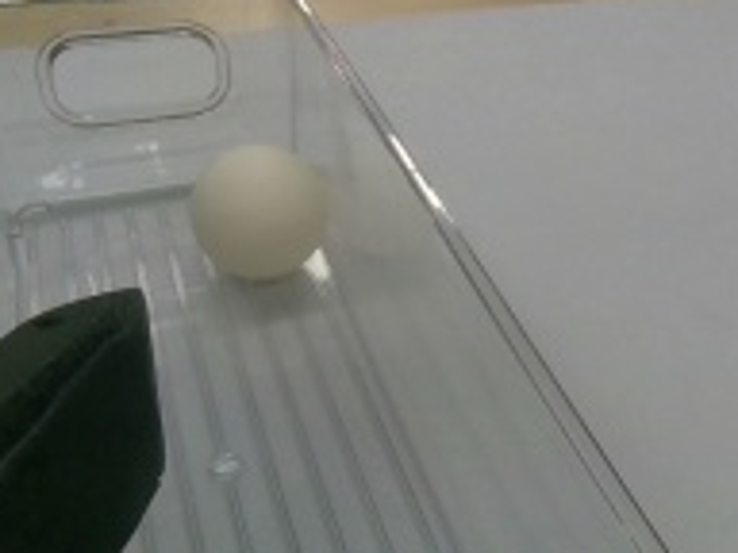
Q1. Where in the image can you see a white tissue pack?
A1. No white tissue pack in view, so I can't say.

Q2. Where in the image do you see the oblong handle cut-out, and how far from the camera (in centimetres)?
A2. <132, 71>, 29.5 cm

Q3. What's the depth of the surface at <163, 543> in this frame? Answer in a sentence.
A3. The z-distance from the camera to the surface at <163, 543> is 20.0 cm.

